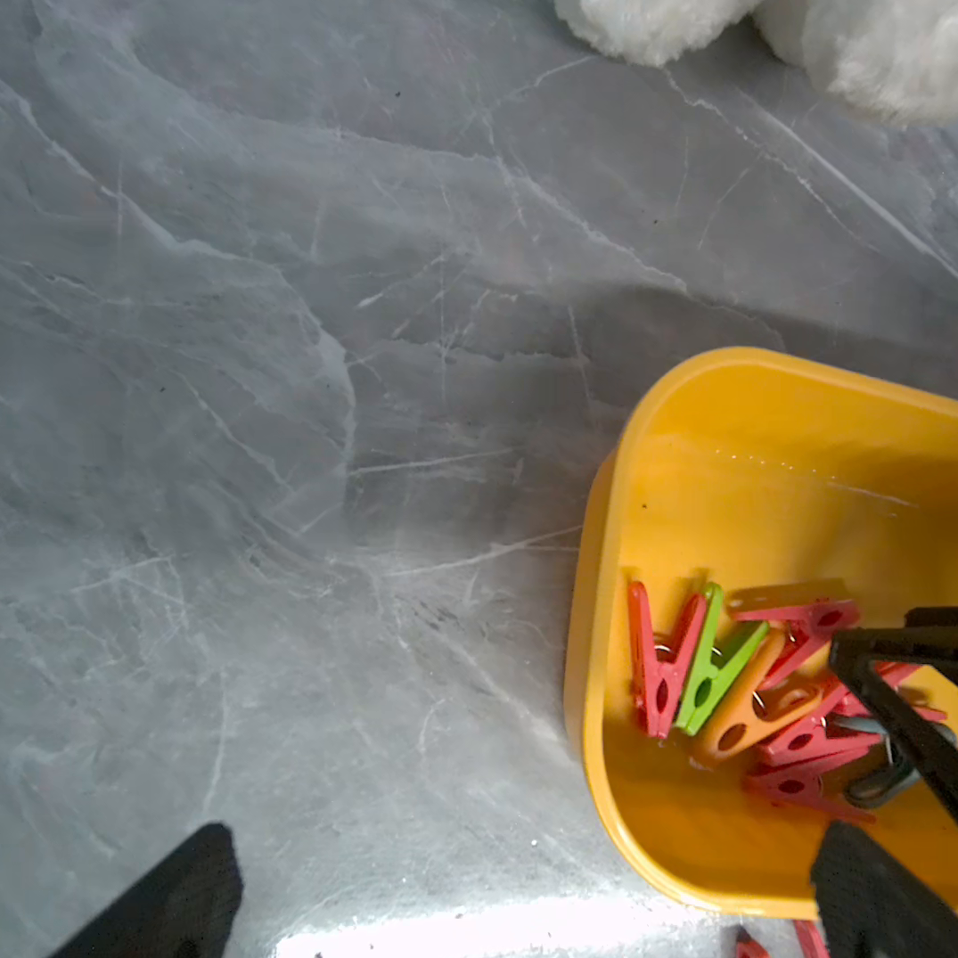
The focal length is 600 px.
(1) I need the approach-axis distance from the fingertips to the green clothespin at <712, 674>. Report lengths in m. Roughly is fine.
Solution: ~0.12 m
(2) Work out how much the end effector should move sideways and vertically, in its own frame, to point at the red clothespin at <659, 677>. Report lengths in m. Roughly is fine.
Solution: right by 0.05 m, then down by 0.07 m
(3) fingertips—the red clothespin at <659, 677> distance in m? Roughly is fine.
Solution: ~0.14 m
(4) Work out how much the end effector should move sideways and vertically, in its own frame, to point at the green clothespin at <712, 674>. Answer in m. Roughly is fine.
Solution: right by 0.07 m, then down by 0.07 m
